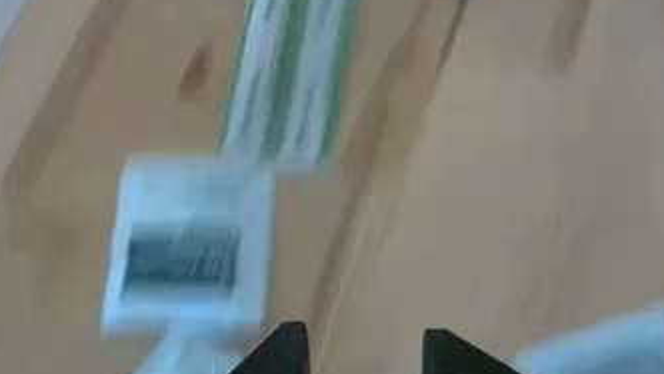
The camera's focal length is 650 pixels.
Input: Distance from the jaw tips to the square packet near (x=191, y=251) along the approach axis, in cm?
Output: about 10.4 centimetres
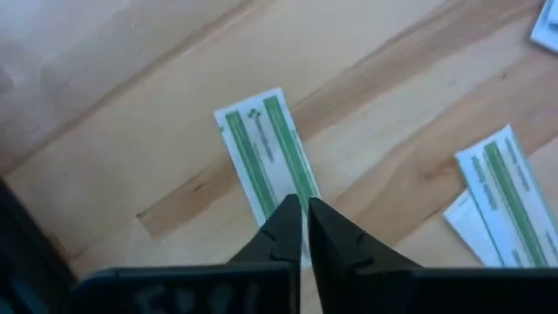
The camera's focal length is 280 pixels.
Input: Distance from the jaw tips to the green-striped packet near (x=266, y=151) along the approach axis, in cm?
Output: about 3.6 centimetres
